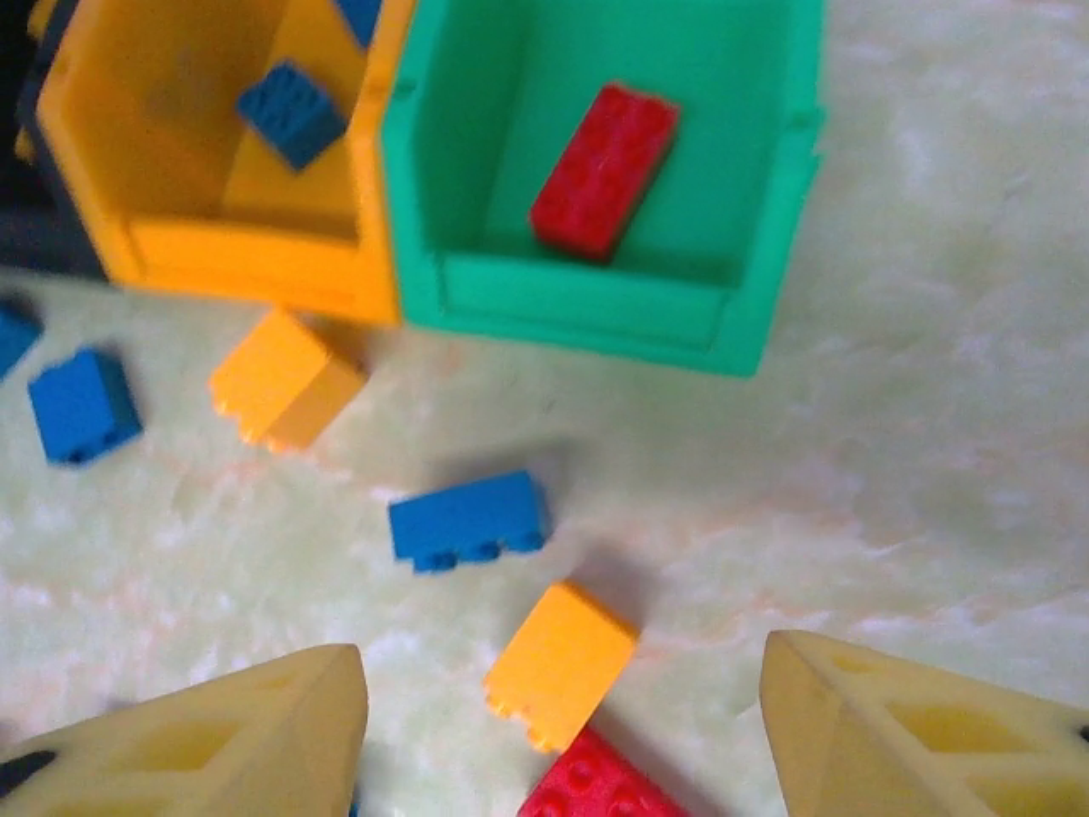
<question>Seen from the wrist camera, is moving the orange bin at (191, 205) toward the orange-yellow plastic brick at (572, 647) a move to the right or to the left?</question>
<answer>right</answer>
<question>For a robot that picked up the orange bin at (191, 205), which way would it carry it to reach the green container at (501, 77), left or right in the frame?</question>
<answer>right</answer>
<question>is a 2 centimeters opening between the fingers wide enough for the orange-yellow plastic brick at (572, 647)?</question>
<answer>no</answer>
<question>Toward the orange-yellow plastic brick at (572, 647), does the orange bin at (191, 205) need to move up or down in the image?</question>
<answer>down</answer>
